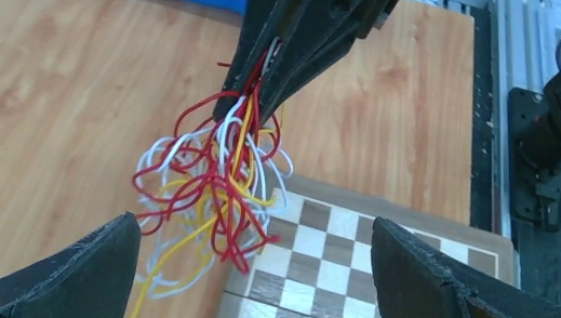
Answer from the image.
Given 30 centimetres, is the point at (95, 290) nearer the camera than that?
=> Yes.
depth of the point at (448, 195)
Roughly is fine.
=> 57 centimetres.
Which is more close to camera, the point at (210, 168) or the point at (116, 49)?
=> The point at (210, 168).
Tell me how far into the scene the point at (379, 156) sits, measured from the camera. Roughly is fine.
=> 58 centimetres.
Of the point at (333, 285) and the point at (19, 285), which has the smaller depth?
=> The point at (19, 285).
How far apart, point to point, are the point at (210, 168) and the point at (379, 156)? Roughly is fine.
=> 40 centimetres.
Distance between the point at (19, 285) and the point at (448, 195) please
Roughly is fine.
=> 54 centimetres.
